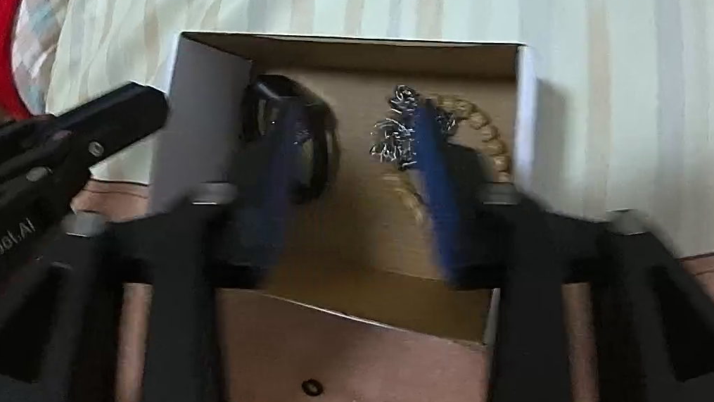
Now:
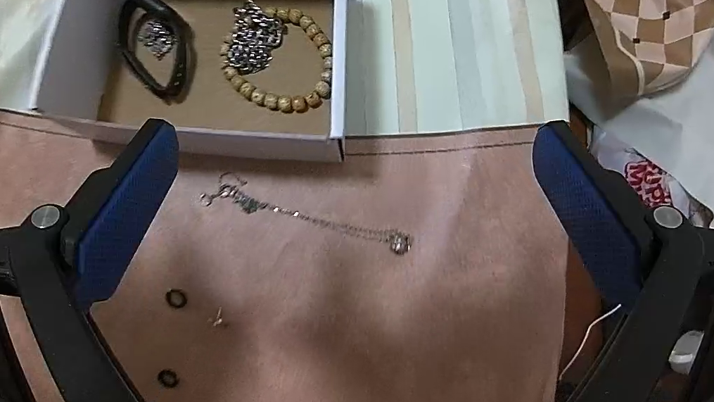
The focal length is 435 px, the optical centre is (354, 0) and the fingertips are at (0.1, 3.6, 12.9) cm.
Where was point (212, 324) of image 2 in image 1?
out of view
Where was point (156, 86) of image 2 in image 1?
[292, 183]
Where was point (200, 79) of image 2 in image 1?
[345, 171]
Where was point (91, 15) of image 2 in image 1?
[208, 104]
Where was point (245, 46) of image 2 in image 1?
[400, 149]
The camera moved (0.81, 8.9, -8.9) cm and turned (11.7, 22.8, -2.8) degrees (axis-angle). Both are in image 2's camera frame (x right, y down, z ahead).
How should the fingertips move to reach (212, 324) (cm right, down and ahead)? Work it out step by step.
Same point in image 1: out of view, so can't triangulate
Estimated depth ~ 19.4 cm
Right of the camera ~ -8.4 cm
Down from the camera ~ 19.2 cm
From the fingertips = (right, down, depth) - fingertips = (-8.4, 19.2, 19.4) - (0.1, 3.6, 12.9) = (-8.5, 15.6, 6.5) cm
Between the fingers? no
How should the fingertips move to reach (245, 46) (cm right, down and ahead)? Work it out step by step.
Same point in image 1: (400, 149)
Lens distortion: small
Corrected for the turn = (400, 149) rotated by (-11.7, -22.8, 2.8) degrees = (207, 266)
Shift in y = 266 - 46 = 220 px
Pixels from centre = 266 - 0 = 266 px
Depth = (focal length * move down - pixels from centre * move ahead) / shift = (435 * 8.9 - 266 * (-8.9)) / 220 = (3871.5 - (-2367.4)) / 220 = 6238.9 / 220 = 28.4 cm
Right of the camera ~ -7.4 cm
Down from the camera ~ 3.1 cm
From the fingertips = (right, down, depth) - fingertips = (-7.4, 3.1, 28.4) - (0.1, 3.6, 12.9) = (-7.5, -0.5, 15.5) cm
Between the fingers? no
